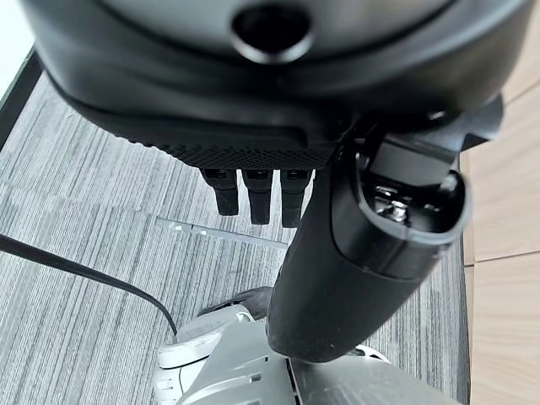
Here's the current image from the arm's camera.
Q1. How far from the camera would you say pixel (483, 364) is (cm)? Answer in JSON.
A1. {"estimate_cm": 50.9}

Q2. Can you tell me which is farther away, pixel (319, 89) or pixel (209, 309)? Answer in JSON.
A2. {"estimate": "pixel (209, 309)"}

Q3. How far back from the lens is pixel (256, 182) (cm)? Answer in JSON.
A3. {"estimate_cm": 12.6}

Q4. Between pixel (242, 41) and pixel (319, 89), what's the distance (cm)? Answer in JSON.
A4. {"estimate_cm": 1.6}

